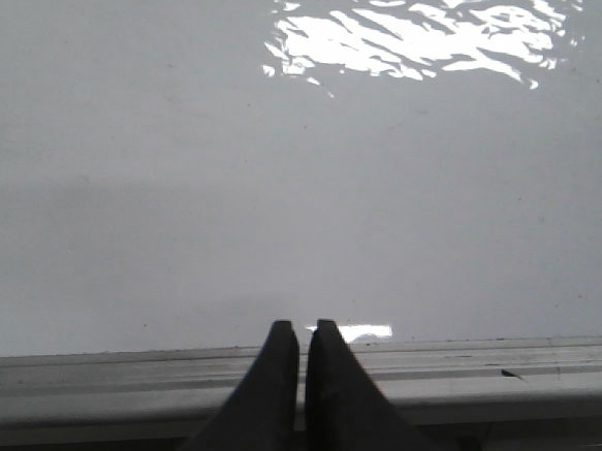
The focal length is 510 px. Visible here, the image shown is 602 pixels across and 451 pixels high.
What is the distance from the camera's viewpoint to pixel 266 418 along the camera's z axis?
0.075 m

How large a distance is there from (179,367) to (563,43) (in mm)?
195

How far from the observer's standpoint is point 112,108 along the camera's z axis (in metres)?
0.194

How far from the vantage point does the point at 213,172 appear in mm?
192

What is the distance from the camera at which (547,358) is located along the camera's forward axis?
0.608 ft

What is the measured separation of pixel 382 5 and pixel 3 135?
15.4 cm

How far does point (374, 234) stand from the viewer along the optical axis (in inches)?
7.54

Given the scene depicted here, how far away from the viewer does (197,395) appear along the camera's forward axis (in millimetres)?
174

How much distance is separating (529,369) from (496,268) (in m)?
0.037

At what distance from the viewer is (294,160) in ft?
0.639

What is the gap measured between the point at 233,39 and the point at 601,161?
15.2 cm

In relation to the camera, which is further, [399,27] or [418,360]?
[399,27]

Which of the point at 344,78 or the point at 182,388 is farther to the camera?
the point at 344,78

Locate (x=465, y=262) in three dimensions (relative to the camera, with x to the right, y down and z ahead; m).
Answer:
(0.062, 0.014, 0.192)

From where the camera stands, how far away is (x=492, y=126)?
0.200m

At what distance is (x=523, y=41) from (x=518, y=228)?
3.03 inches

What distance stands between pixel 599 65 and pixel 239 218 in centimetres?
15.7

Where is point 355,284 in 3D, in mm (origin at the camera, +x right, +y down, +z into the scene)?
(20, 22, 188)

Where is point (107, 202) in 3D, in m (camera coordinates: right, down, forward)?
(-0.071, -0.008, 0.189)

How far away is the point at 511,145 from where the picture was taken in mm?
199

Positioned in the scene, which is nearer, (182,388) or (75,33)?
(182,388)
